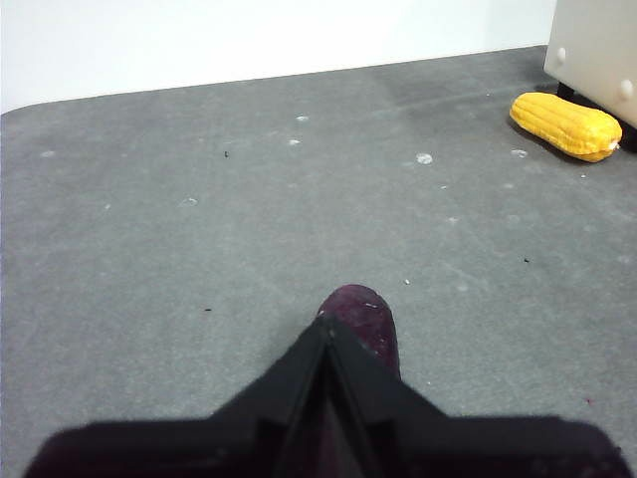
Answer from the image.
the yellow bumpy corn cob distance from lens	39 cm
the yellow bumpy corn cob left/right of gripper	right
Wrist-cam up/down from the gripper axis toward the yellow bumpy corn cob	up
